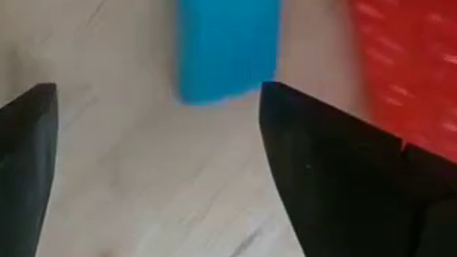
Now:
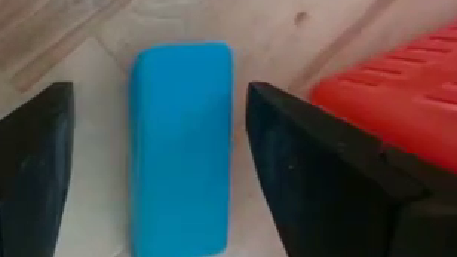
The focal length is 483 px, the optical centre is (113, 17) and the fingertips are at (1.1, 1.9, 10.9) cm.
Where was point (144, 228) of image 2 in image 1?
[190, 58]
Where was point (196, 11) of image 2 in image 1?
out of view
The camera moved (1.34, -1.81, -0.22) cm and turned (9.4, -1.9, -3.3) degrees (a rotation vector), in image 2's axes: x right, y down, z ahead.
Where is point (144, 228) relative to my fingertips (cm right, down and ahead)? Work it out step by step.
In image 1: (190, 58)
Lens distortion: small
Corrected for the turn = (190, 58) rotated by (-9.4, 1.9, 3.3) degrees = (204, 145)
Parallax in y = 145 - 228 = -83 px
Pixels from centre = 145 - 17 = 128 px
Depth = (focal length × move down - pixels from centre × move ahead) / parallax = (483 × (-1.81) - 128 × (-0.22)) / (-83) = (-874.23 - (-28.16)) / (-83) = -846.07 / (-83) = 10.2 cm
Right of the camera = (x - centre x) × depth / focal length = (144 - 113) × 10.2 / 483 = 0.7 cm
Down from the camera = (y - centre y) × depth / focal length = (228 - 17) × 10.2 / 483 = 4.5 cm
Offset = (right, down, depth) - fingertips = (0.7, 4.5, 10.2) - (1.1, 1.9, 10.9) = (-0.4, 2.6, -0.7) cm
Would closing now pinch that exact spot? no
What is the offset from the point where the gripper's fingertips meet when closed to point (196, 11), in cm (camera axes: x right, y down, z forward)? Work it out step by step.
In image 1: out of view, so can't triangulate
Estimated depth ≈ 10.6 cm
Right of the camera = (x - centre x) × depth / focal length = (196 - 113) × 10.6 / 483 = 1.8 cm
Down from the camera = (y - centre y) × depth / focal length = (11 - 17) × 10.6 / 483 = -0.1 cm
Offset = (right, down, depth) - fingertips = (1.8, -0.1, 10.6) - (1.1, 1.9, 10.9) = (0.7, -2.0, -0.3) cm
Would closing now pinch that exact spot? no
